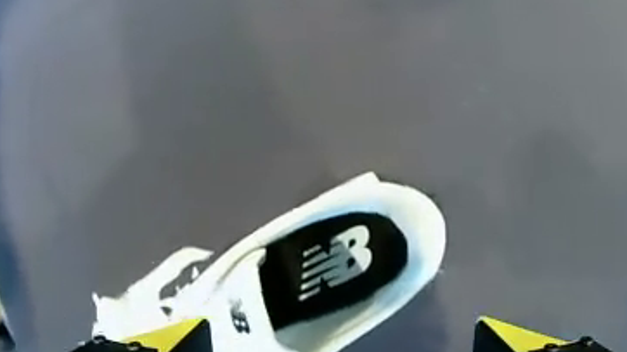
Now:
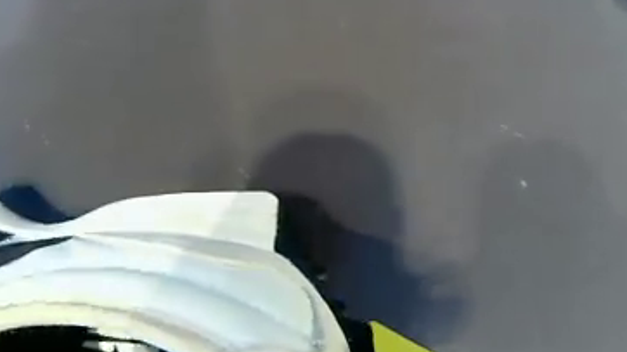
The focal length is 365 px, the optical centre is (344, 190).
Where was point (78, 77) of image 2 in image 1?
[206, 158]
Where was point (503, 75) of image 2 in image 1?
[459, 69]
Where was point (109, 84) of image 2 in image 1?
[233, 155]
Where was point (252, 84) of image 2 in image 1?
[328, 125]
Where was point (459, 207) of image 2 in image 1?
[466, 149]
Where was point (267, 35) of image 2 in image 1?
[325, 96]
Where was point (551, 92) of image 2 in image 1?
[491, 66]
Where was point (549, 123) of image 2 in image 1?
[498, 84]
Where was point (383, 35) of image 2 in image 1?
[387, 73]
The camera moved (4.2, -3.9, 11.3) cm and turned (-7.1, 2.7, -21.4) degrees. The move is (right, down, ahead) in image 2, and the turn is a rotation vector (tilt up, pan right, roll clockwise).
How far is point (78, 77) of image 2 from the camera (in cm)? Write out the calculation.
In image 1: (206, 158)
Lens distortion: too large to triangulate
Depth by eye ≈ 15.0 cm
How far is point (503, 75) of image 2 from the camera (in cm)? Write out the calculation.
In image 1: (459, 69)
Lens distortion: too large to triangulate
Depth by eye ≈ 16.2 cm
